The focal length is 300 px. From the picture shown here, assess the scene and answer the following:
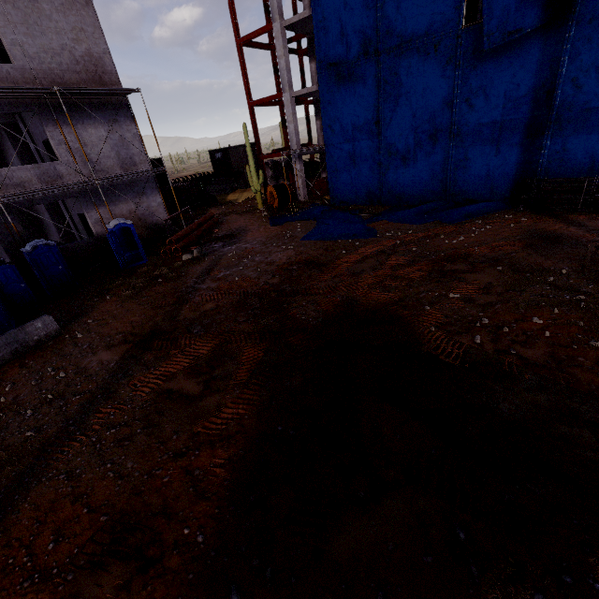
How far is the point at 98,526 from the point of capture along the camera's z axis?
4512 millimetres

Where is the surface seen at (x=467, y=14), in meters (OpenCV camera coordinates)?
(8.30, -14.09, 14.80)

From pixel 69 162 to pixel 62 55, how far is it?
493 centimetres

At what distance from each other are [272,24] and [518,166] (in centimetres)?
1839

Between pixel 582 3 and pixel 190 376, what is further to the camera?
pixel 582 3

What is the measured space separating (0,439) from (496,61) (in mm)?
22005

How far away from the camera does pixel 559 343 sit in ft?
21.1

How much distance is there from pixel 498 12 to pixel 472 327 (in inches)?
572

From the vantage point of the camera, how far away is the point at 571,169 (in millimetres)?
13906

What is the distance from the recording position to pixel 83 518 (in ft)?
15.2

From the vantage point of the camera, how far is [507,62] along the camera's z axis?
13523 millimetres

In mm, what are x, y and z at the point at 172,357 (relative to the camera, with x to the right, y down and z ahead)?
(-3477, 1578, 8211)

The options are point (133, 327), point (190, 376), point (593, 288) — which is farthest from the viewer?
point (133, 327)

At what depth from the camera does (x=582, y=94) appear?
12.7 meters

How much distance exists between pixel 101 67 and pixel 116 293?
1284 centimetres

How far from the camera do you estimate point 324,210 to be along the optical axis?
20.7 m

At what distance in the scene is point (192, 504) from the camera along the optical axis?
181 inches

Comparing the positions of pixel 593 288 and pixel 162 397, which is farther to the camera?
pixel 593 288

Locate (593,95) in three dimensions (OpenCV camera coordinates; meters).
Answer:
(12.29, -8.50, 12.51)

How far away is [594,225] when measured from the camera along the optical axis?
38.6 ft

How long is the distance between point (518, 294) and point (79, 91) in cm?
2000

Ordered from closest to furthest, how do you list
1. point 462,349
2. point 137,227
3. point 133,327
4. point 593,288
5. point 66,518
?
point 66,518, point 462,349, point 593,288, point 133,327, point 137,227

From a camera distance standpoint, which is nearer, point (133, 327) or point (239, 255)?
point (133, 327)
